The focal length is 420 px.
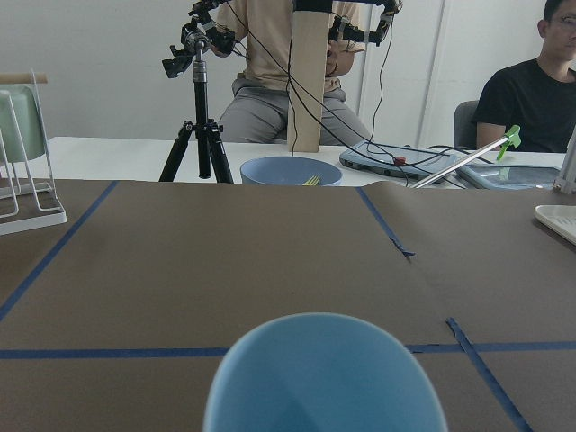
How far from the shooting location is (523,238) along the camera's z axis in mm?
566

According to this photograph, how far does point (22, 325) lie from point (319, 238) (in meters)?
0.325

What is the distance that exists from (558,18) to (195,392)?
1.787m

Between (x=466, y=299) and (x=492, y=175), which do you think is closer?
(x=466, y=299)

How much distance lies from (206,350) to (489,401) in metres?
0.217

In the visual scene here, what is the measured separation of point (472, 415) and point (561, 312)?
19.1 centimetres

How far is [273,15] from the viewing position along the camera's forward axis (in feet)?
5.048

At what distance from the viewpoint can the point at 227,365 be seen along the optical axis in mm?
195

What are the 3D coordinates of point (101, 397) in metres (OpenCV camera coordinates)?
(-0.130, 0.125, 0.291)

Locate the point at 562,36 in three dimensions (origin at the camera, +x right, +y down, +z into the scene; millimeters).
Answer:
(981, -653, 1489)

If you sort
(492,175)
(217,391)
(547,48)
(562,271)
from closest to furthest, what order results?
1. (217,391)
2. (562,271)
3. (492,175)
4. (547,48)

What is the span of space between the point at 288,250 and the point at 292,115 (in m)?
0.816

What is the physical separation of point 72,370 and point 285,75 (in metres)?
1.434

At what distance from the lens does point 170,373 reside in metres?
0.314

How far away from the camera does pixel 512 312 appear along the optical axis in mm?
409

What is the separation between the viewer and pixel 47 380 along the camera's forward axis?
30.1 cm

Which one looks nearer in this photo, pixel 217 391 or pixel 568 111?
pixel 217 391

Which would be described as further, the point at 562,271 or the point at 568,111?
the point at 568,111

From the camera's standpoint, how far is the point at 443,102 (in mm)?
2611

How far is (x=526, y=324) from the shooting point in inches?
15.45

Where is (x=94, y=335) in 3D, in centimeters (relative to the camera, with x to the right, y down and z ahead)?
(-16.1, 9.7, 34.6)

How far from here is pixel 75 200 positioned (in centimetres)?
59.7

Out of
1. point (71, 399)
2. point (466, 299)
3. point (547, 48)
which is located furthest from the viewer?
point (547, 48)
